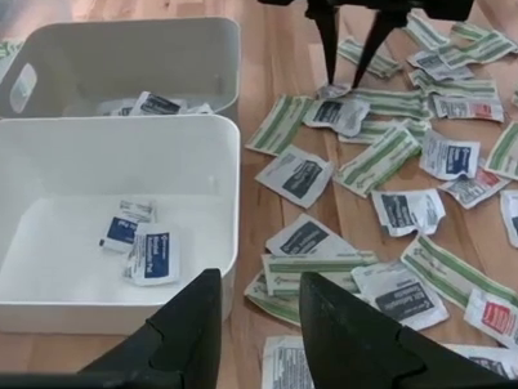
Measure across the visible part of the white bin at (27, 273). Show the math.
True size ≈ 15.2 cm
Opposite edges: (68, 119), (68, 332)
Size in the image = 332 − 119 = 213 px
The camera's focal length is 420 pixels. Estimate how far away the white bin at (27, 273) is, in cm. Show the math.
Distance from the camera = focal length × true size / size in the image = 420 × 15.2 / 213 = 30.0 cm
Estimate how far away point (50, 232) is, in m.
0.338
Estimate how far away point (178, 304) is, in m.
0.084
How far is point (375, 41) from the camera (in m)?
0.403
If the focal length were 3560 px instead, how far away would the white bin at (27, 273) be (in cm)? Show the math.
Distance from the camera = focal length × true size / size in the image = 3560 × 15.2 / 213 = 254.0 cm
